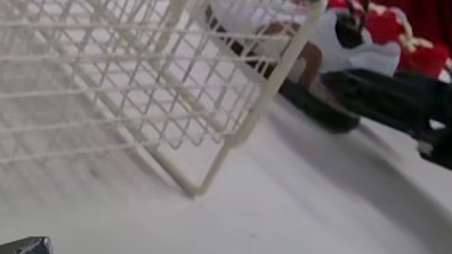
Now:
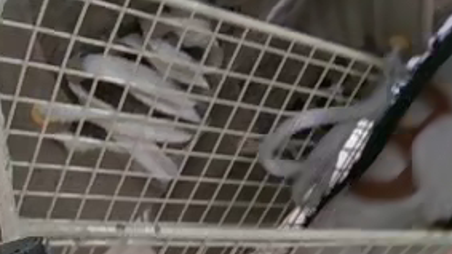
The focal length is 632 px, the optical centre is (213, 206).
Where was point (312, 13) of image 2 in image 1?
out of view
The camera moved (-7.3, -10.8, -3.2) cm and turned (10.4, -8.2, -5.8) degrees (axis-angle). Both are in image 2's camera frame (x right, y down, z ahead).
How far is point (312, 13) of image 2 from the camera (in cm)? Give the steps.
Same point in image 1: out of view, so can't triangulate
Depth by eye ≈ 25.1 cm
